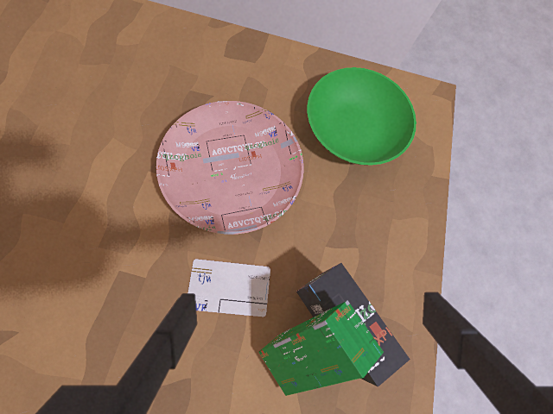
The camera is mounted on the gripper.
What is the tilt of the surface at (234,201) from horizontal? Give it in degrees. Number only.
0
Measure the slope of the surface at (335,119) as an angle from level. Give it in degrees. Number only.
0
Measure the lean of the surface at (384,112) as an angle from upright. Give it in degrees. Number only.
54
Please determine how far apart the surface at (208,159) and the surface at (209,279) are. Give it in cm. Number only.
14
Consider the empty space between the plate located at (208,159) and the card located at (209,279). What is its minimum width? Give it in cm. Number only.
3
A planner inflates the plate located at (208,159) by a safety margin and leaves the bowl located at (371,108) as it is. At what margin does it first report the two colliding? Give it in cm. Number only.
2
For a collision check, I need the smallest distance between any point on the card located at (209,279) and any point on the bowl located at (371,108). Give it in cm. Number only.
15
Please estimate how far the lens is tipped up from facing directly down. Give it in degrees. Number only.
19
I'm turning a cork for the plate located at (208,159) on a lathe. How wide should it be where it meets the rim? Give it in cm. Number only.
16
